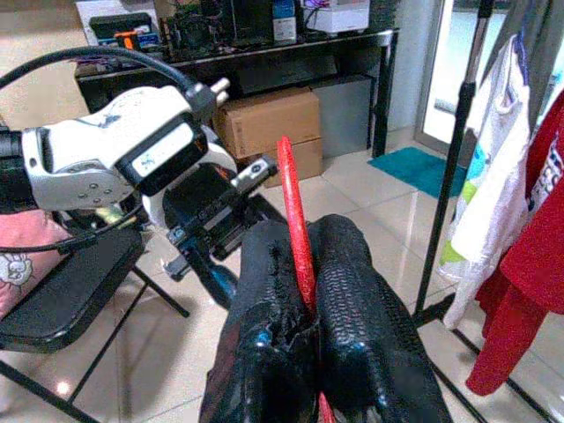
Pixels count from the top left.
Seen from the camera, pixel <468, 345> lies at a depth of 984 millimeters.
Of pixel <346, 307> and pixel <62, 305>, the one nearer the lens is pixel <346, 307>.
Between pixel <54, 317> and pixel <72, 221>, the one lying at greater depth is pixel <72, 221>.
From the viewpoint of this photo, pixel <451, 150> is 775 millimeters away.
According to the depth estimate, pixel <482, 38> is 683 millimeters from the camera.
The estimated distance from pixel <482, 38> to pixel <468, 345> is 783 millimeters.
